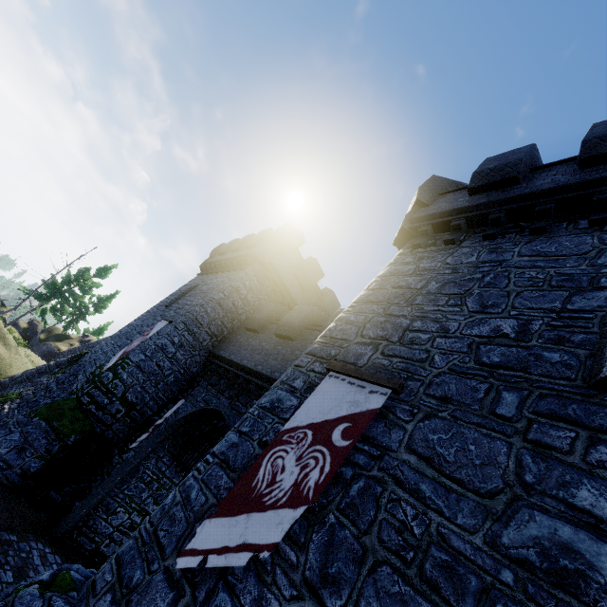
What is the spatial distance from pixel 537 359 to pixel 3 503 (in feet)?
50.3

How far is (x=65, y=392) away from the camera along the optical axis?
15055 mm

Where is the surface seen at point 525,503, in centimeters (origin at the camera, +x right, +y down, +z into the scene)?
(227, 204, 309)

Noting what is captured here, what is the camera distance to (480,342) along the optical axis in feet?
16.7

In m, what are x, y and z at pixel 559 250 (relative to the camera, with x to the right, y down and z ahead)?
(5.08, -1.05, 6.03)

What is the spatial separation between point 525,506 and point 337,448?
7.67 ft

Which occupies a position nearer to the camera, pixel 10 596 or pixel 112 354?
pixel 10 596

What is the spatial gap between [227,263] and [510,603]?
69.0 ft

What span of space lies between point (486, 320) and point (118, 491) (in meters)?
14.2

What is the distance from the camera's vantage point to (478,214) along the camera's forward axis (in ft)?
27.1

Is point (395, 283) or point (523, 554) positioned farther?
point (395, 283)

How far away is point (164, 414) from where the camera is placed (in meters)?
14.1

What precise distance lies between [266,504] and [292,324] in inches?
353

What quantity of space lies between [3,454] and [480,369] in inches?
604

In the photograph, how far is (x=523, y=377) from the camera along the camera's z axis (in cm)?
422

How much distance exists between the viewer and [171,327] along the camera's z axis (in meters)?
15.6

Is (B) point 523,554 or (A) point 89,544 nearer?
(B) point 523,554

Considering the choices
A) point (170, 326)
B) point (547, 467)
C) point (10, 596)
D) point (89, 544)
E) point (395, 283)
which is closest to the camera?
point (547, 467)

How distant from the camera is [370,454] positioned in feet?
14.3

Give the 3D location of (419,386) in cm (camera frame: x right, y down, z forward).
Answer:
(189, 135, 494)

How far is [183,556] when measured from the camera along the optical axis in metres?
4.38

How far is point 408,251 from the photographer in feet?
30.7

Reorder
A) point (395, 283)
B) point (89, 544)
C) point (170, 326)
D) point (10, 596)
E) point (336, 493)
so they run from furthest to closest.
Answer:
1. point (170, 326)
2. point (89, 544)
3. point (395, 283)
4. point (10, 596)
5. point (336, 493)
